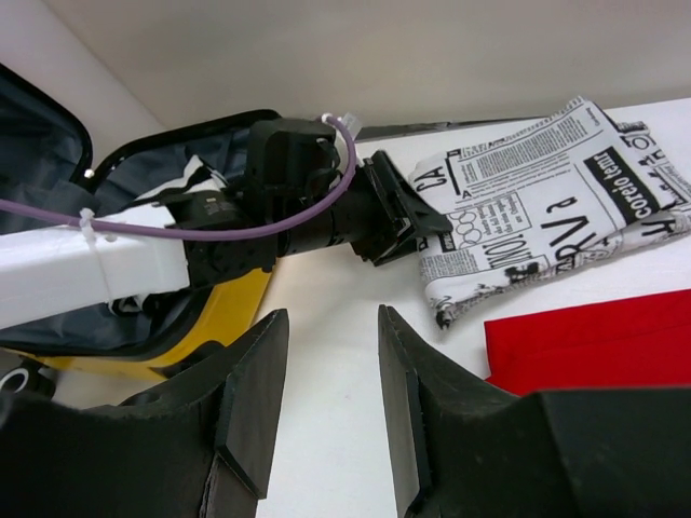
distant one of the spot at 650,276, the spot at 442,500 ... spot at 650,276
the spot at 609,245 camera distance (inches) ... 16.1
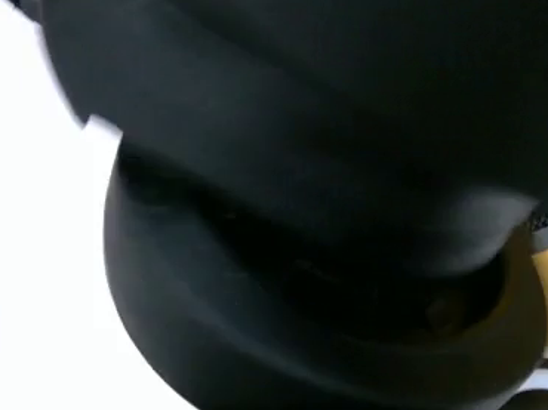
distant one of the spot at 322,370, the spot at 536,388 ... spot at 536,388
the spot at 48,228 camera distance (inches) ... 15.2
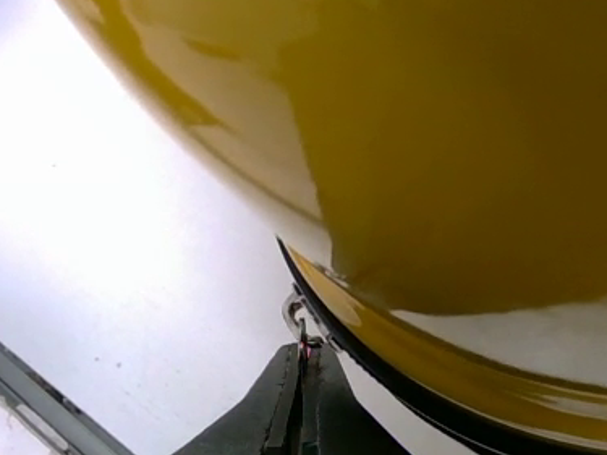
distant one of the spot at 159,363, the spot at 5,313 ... spot at 5,313
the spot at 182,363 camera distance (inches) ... 10.6
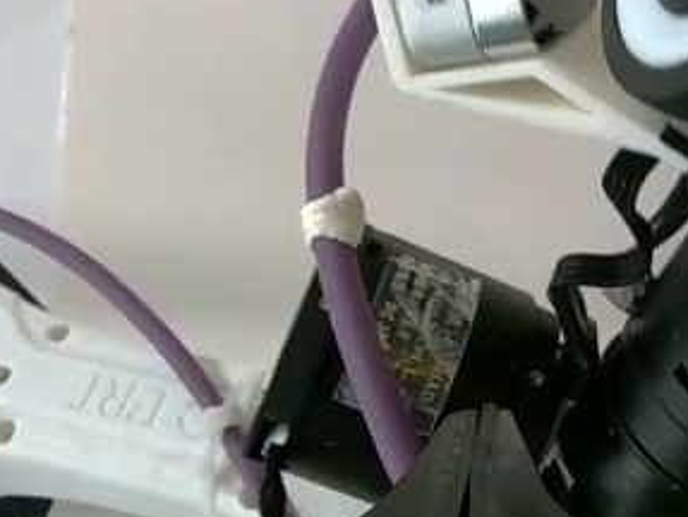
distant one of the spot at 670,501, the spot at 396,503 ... spot at 670,501
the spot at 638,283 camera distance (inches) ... 7.4
